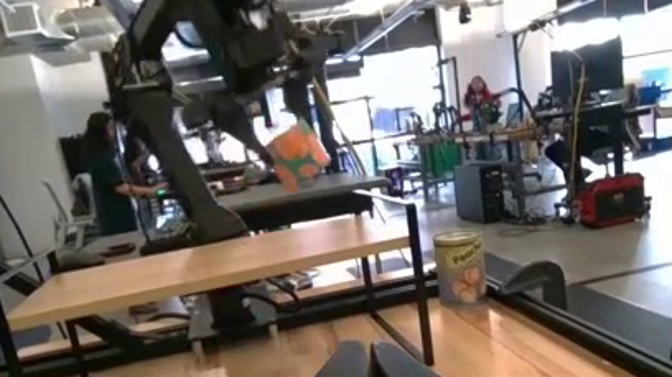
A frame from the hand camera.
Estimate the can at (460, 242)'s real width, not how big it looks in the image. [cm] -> Just about 6.3 centimetres.
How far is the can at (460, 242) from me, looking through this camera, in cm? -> That's 71.9 centimetres.
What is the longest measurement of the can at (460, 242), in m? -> About 0.101 metres, I think.
